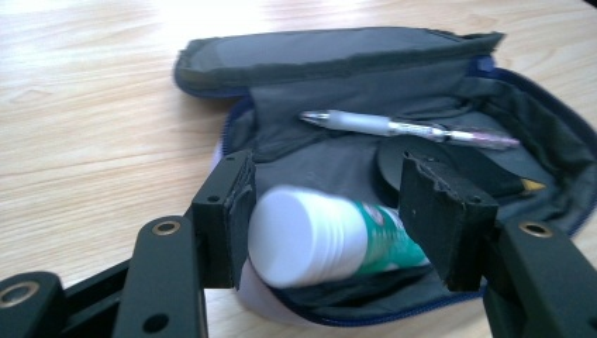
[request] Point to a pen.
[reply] (407, 130)
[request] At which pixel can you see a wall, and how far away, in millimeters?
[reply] Can't see any wall
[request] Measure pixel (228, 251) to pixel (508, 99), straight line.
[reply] 226 millimetres
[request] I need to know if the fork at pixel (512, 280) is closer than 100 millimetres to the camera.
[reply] Can't see any fork
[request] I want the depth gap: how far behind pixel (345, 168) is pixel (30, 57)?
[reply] 33 millimetres
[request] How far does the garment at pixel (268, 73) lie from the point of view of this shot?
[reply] No garment visible
